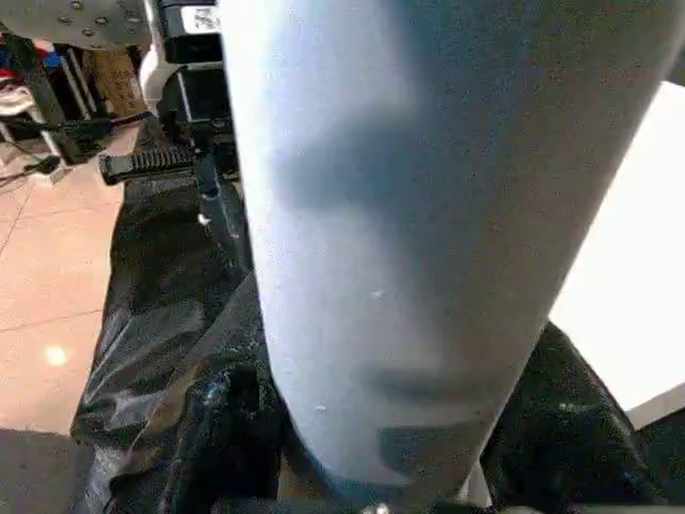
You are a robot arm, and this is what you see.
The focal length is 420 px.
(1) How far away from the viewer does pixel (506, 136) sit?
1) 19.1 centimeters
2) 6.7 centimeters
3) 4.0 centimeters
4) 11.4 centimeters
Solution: 3)
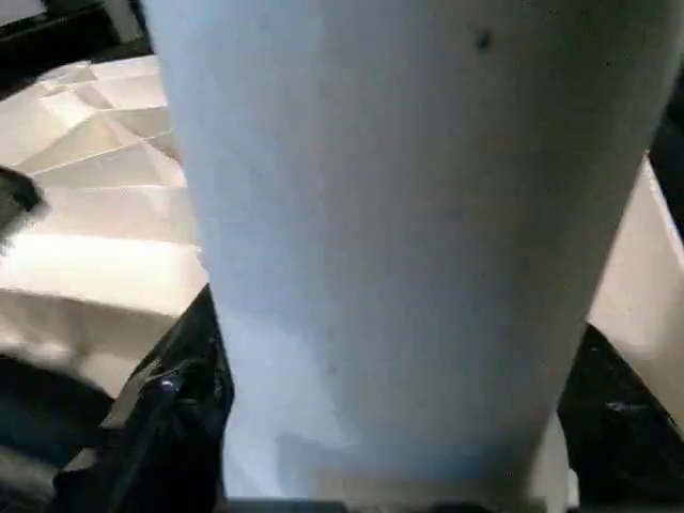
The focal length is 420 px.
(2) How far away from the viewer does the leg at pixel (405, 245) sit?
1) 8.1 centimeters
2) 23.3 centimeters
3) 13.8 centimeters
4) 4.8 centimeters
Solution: 4)
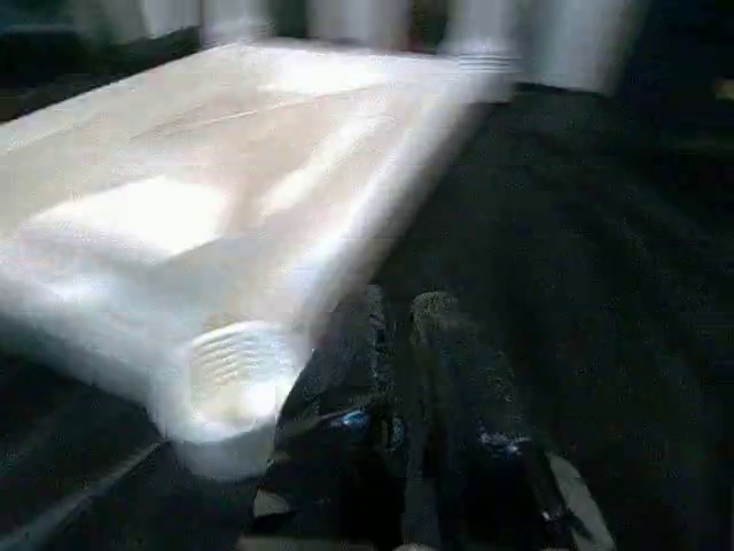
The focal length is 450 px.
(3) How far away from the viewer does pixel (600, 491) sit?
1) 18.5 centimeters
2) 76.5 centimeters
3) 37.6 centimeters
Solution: 1)
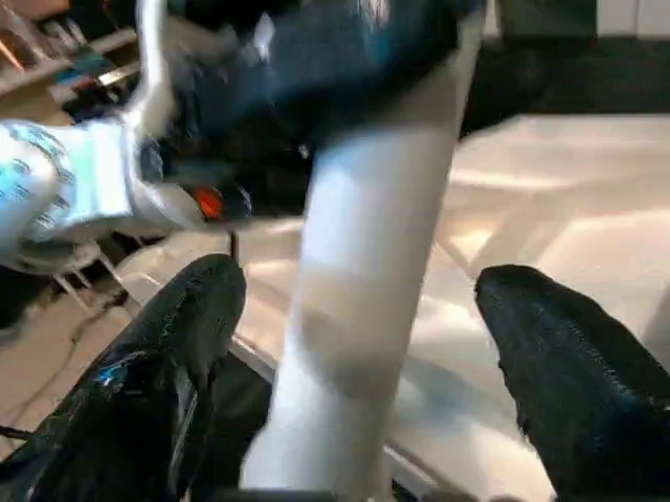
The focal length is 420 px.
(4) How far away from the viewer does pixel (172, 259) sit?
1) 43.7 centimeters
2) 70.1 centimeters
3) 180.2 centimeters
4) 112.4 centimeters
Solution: 1)
